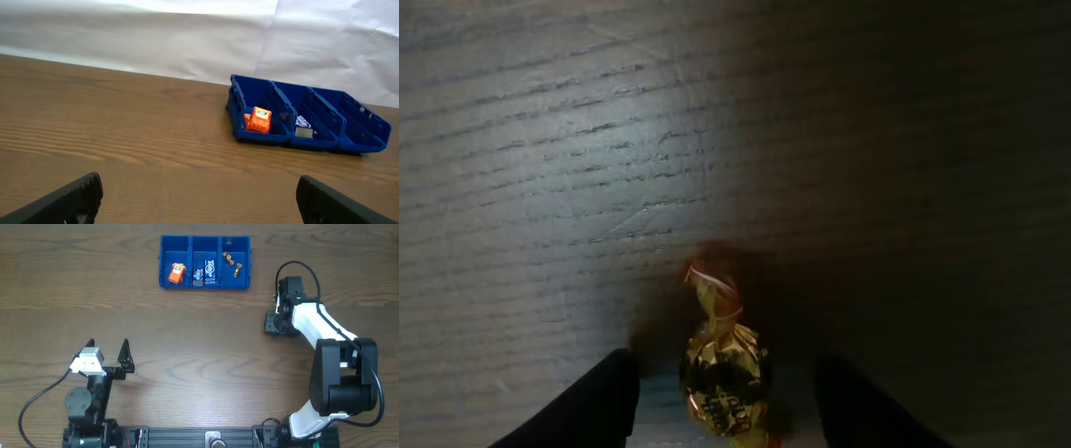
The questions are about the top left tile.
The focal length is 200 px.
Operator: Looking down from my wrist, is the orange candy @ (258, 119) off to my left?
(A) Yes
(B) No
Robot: B
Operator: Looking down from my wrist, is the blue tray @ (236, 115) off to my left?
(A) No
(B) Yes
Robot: A
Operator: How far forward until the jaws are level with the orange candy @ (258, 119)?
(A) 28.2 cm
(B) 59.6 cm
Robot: A
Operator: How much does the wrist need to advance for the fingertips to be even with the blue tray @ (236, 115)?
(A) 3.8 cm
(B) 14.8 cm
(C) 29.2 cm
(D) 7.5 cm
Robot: C
